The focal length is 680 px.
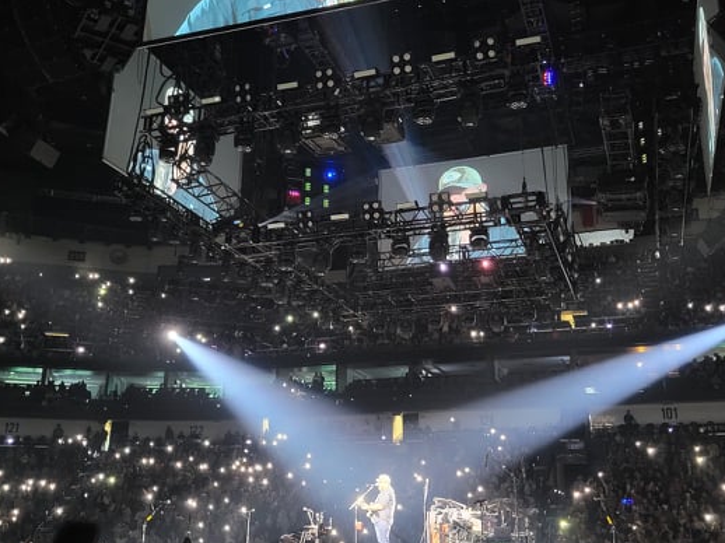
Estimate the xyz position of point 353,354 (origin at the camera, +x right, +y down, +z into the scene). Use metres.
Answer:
(-0.44, 3.96, 32.51)

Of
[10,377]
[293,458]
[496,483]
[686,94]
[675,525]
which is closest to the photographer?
[686,94]

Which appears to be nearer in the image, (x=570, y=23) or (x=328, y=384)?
(x=570, y=23)

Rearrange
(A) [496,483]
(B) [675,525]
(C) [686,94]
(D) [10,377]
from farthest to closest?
(D) [10,377] > (A) [496,483] > (B) [675,525] > (C) [686,94]

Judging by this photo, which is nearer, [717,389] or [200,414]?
[717,389]

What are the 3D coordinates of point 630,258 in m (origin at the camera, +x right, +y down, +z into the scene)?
(7.77, -0.39, 19.80)

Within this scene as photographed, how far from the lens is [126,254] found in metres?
32.3

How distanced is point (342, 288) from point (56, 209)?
1828 centimetres

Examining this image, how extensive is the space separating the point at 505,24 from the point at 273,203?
22.1 ft

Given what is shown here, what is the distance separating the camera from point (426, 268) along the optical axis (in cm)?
1761

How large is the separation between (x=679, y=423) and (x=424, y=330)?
10.3m

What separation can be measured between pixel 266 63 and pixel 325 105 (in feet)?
12.9

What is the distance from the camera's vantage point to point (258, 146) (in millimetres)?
16076

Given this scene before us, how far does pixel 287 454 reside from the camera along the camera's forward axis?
2832 centimetres

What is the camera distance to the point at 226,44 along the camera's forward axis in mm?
13879

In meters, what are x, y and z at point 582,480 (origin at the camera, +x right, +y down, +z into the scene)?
(7.08, 6.72, 22.06)

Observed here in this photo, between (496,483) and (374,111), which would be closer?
(374,111)

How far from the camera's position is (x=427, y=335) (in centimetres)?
2551

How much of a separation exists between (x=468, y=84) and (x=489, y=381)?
64.5 ft

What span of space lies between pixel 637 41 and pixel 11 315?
26.2 meters

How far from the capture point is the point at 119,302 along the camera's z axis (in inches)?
1028

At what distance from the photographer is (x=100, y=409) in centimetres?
2944

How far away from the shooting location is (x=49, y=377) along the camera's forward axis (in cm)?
3400
